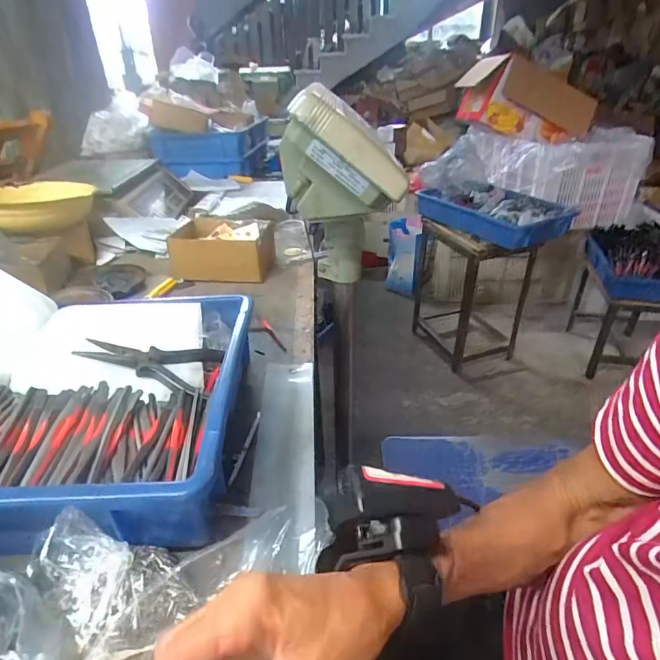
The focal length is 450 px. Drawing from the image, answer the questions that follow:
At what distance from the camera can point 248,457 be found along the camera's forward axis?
1.322 feet

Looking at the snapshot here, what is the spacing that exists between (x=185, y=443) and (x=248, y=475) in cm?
6.8

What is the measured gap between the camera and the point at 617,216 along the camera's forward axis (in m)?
1.59

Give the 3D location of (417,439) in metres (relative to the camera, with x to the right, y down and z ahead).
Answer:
(0.216, 0.269, 1.098)

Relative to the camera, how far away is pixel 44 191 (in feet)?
2.64

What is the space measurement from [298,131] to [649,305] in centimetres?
132.1

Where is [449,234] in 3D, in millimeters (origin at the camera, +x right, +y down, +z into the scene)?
(365, -292, 1367)

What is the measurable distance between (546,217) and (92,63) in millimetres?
1252

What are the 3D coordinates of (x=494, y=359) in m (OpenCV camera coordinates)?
(0.585, 0.106, 1.591)

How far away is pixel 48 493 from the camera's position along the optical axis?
27.7 cm

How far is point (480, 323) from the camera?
5.822ft

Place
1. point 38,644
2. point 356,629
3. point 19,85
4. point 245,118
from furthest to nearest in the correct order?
point 245,118, point 19,85, point 38,644, point 356,629

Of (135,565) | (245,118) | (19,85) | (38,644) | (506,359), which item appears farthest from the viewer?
(506,359)

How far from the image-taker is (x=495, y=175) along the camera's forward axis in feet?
5.53

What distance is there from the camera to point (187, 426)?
0.36 m

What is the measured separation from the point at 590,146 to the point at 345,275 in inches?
50.49

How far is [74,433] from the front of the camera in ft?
1.14

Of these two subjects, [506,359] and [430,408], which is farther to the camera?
[506,359]

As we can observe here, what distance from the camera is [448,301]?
184.1cm

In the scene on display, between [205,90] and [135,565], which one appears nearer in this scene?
[135,565]

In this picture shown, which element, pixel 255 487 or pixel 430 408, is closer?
pixel 255 487

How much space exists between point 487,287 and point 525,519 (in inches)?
66.33

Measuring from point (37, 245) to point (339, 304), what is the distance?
114.9 cm
